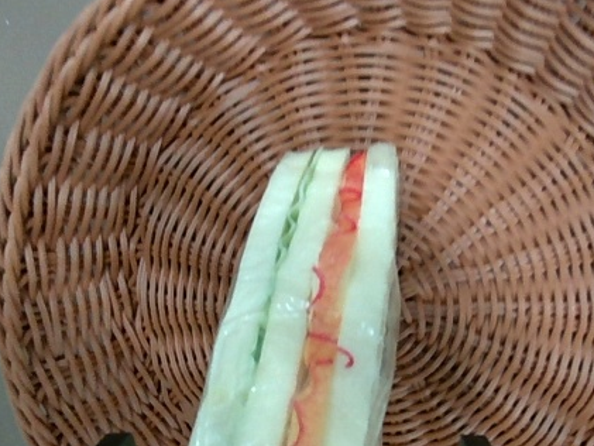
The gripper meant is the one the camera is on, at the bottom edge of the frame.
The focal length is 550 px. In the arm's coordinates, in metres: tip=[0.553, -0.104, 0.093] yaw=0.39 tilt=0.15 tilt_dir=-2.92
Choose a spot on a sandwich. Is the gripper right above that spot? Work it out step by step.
Sandwich: at (304, 388)
Where the gripper would land: (301, 442)
Gap right in the picture ≈ 0.002 m
Gap up in the picture ≈ 0.019 m
Picture right, in the arm's axes = (cos(yaw), sin(yaw)) = (cos(0.39), sin(0.39)) = (0.925, 0.380)
Picture up, in the arm's axes = (-sin(yaw), cos(yaw)) = (-0.380, 0.925)
Move = gap right × picture right + gap up × picture up = 0.002 × (0.925, 0.380) + 0.019 × (-0.380, 0.925) = (-0.005, 0.018) m
Goal = tip + move = (0.553, -0.104) + (-0.005, 0.018) = (0.548, -0.086) m
Length of the move = √((-0.005)² + 0.018²) = 0.019 m
Lined up (within 0.02 m)? 0.019 < 0.02, so yes
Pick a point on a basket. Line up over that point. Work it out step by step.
Basket: at (565, 175)
Where the gripper would land: (301, 442)
Gap right in the picture ≈ 0.090 m
Gap up in the picture ≈ 0.079 m
Picture right, in the arm's axes = (cos(yaw), sin(yaw)) = (cos(0.39), sin(0.39)) = (0.925, 0.380)
Picture up, in the arm's axes = (-sin(yaw), cos(yaw)) = (-0.380, 0.925)
Move = gap right × picture right + gap up × picture up = 0.090 × (0.925, 0.380) + 0.079 × (-0.380, 0.925) = (0.053, 0.107) m
Goal = tip + move = (0.553, -0.104) + (0.053, 0.107) = (0.606, 0.003) m
Length of the move = √(0.053² + 0.107²) = 0.119 m
Lined up already (within 0.02 m)? 0.119 ≥ 0.02, so no
